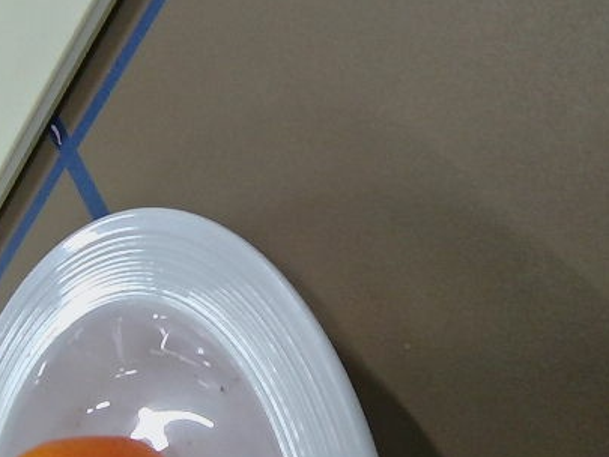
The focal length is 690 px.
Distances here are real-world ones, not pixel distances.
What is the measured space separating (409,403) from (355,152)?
3.01 inches

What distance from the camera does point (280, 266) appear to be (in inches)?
8.85

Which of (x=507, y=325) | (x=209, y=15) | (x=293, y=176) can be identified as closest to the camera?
(x=507, y=325)

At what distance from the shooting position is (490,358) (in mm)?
172

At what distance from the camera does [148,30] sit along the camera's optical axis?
303 millimetres

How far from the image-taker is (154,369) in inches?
8.45

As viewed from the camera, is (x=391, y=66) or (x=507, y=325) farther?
(x=391, y=66)

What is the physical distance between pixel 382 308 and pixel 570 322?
0.172ft

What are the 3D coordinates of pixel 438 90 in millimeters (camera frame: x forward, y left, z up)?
(198, -38, 39)

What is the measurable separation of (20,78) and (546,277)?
0.311 m

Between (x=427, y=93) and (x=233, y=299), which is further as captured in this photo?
(x=427, y=93)

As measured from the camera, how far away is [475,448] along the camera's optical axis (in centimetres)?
17.0

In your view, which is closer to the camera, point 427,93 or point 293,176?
point 427,93

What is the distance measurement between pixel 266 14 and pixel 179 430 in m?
0.148

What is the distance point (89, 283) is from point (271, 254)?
6.0 centimetres

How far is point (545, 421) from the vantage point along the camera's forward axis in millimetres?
161

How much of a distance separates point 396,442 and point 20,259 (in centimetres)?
23.0

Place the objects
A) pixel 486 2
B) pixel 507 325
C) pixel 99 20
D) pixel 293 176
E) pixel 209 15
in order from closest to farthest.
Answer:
pixel 507 325 < pixel 486 2 < pixel 293 176 < pixel 209 15 < pixel 99 20

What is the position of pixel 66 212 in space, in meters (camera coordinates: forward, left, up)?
(0.319, 0.110, 0.007)

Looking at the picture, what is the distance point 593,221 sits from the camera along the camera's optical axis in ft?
0.533

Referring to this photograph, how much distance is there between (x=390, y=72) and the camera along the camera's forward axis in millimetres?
211

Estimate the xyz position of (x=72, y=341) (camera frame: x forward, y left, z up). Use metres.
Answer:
(0.228, 0.077, -0.038)

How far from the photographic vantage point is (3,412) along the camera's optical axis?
245mm
